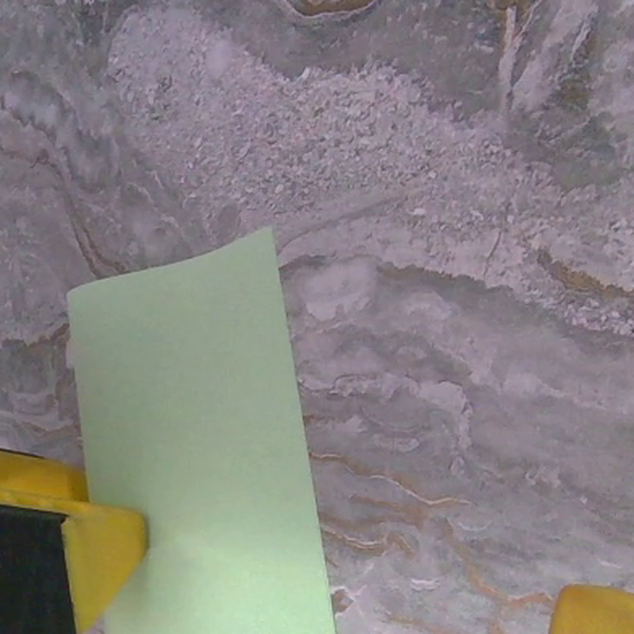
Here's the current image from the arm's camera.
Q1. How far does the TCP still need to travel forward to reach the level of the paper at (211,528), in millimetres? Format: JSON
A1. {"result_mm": 104}

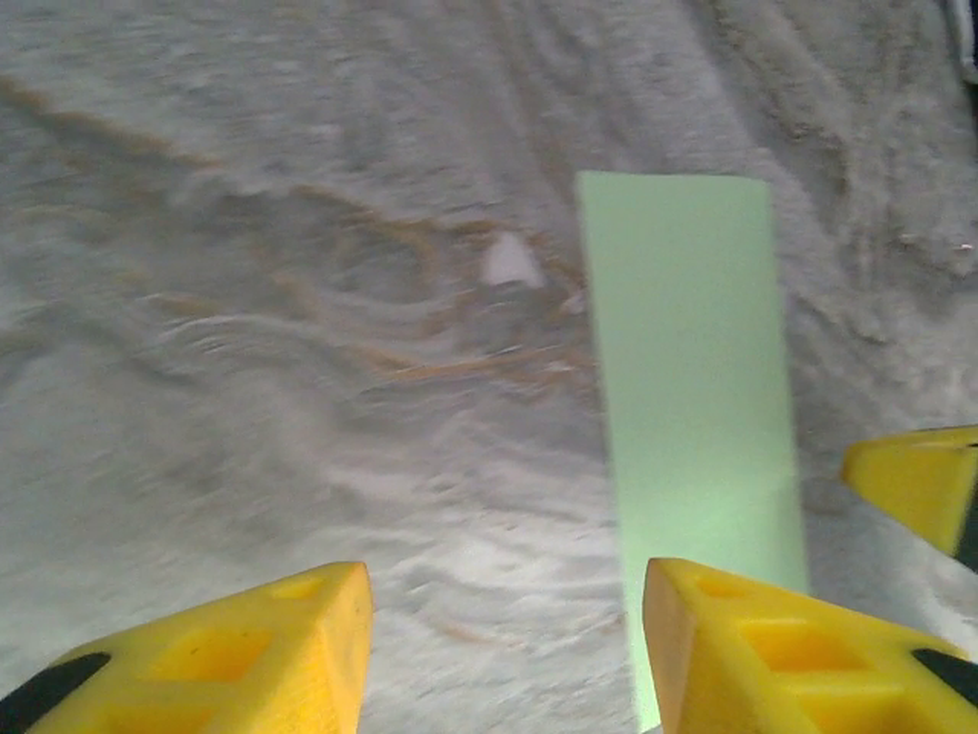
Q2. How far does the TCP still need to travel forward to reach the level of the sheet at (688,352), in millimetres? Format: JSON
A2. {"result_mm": 142}

